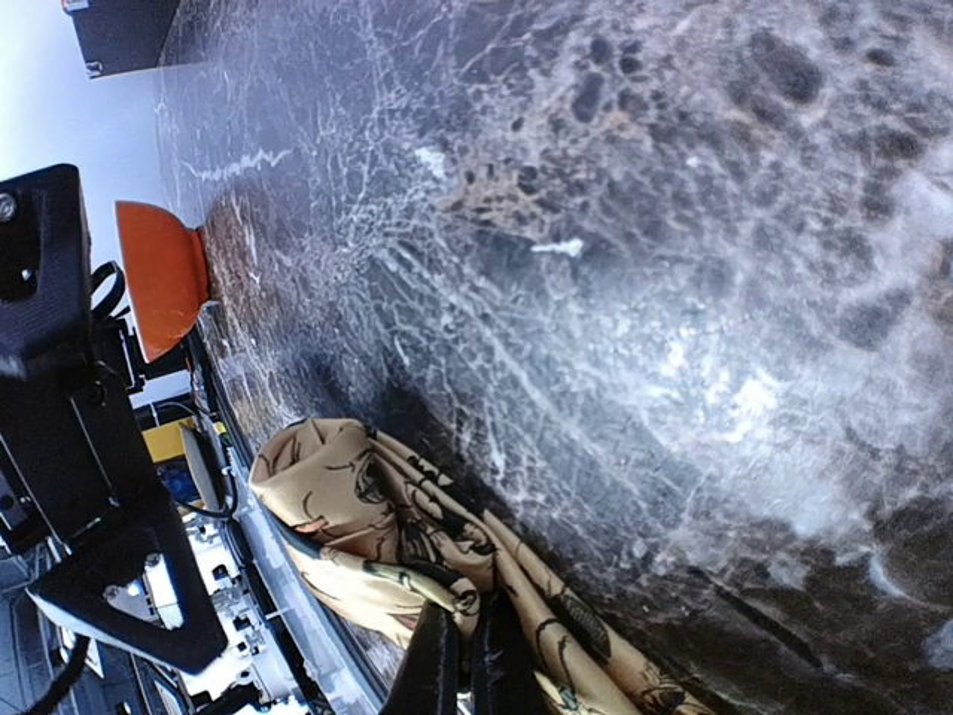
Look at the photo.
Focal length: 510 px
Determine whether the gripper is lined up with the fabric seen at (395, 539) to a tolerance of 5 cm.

yep

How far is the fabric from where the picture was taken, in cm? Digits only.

9.2

